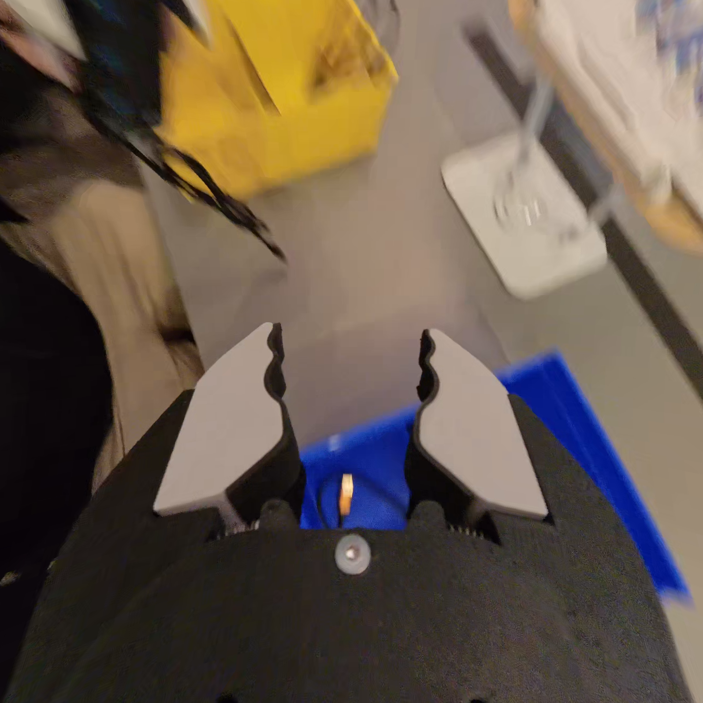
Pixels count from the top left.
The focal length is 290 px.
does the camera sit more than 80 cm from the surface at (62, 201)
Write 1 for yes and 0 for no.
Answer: 0
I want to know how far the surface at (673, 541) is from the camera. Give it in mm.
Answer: 337 mm.
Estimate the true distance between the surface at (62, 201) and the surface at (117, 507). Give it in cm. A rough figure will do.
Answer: 55 cm.
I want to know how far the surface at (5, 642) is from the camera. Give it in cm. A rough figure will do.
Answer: 22 cm.
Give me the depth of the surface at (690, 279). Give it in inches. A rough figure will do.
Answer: 16 in.
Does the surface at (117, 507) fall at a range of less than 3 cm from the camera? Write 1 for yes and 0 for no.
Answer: 0
